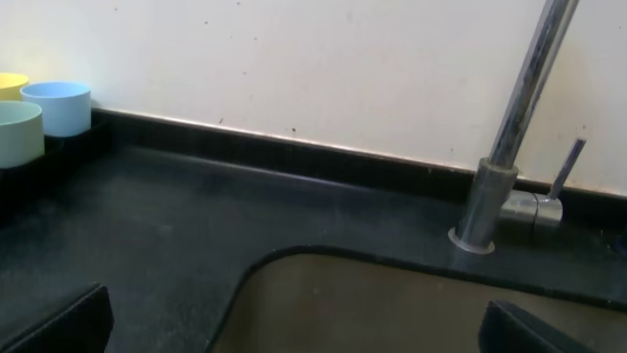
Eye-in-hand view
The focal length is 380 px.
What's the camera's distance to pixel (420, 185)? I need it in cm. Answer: 51.6
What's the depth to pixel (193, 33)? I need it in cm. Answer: 48.5
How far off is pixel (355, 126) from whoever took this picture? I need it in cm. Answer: 51.2
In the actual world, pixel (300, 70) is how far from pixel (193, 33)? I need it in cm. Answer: 14.7
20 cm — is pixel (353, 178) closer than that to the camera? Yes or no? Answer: No.
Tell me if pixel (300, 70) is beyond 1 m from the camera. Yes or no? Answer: No.
